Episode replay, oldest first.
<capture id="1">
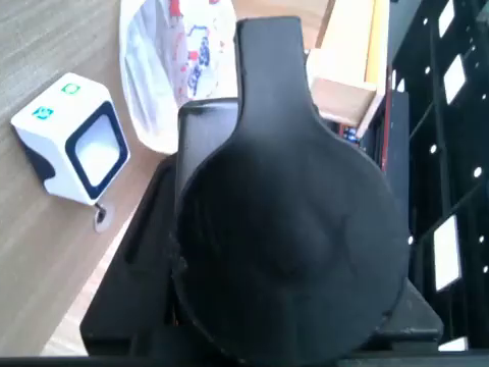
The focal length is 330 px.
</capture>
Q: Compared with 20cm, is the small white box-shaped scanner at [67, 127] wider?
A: no
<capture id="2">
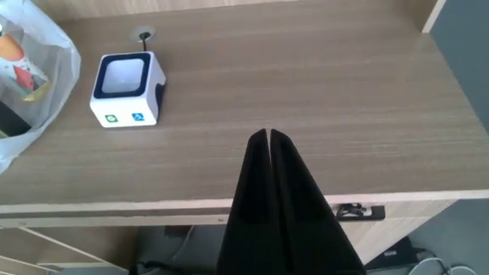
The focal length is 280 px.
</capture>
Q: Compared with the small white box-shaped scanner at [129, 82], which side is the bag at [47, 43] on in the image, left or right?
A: left
